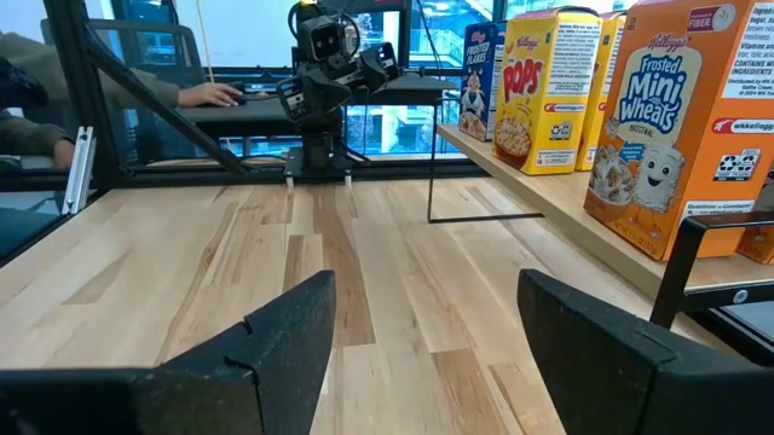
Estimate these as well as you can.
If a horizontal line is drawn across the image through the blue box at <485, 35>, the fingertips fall below it.
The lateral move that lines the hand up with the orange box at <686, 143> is 0.124 m to the right.
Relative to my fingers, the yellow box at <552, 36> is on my right.
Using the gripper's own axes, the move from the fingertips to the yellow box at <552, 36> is 0.103 m to the right, 0.079 m up and 0.215 m forward.
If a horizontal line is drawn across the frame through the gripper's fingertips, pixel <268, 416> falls below it.
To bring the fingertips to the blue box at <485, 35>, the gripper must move 0.089 m to the right, 0.092 m up and 0.375 m forward.
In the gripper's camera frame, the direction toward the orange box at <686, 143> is up.
